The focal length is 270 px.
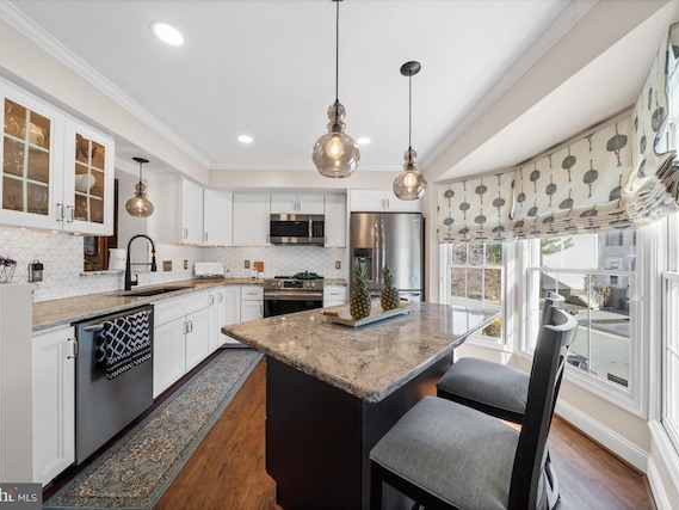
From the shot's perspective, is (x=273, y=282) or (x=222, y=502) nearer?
(x=222, y=502)

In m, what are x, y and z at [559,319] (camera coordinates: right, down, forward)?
(0.72, 0.21, 0.89)

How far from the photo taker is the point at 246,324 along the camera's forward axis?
1.35 m

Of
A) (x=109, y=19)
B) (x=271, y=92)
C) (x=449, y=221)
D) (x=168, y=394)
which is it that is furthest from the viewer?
(x=449, y=221)

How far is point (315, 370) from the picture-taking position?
83 cm

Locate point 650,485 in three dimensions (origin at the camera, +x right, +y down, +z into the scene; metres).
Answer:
(1.76, 1.30, 1.54)

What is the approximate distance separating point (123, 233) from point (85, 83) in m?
1.63

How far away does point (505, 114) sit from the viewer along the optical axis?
1961 millimetres

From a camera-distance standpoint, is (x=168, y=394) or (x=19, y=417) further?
(x=168, y=394)

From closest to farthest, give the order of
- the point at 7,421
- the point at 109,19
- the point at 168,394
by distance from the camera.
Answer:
the point at 7,421 < the point at 109,19 < the point at 168,394

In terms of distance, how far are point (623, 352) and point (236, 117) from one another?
353cm

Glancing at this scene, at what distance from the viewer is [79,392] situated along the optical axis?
1615 millimetres

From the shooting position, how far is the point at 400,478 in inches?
32.6

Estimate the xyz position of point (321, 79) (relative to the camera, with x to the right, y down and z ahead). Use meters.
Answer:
(-0.13, -1.25, 1.95)

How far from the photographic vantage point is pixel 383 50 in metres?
1.67

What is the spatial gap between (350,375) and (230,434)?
1.74m

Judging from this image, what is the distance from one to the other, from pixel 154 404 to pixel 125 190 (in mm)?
2244

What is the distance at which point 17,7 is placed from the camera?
143cm

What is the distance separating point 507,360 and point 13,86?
4.33 metres

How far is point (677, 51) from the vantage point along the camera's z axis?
1.05 meters

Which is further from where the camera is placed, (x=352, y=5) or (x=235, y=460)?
(x=235, y=460)

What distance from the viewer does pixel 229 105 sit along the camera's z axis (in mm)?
2325

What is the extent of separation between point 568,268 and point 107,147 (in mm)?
3884
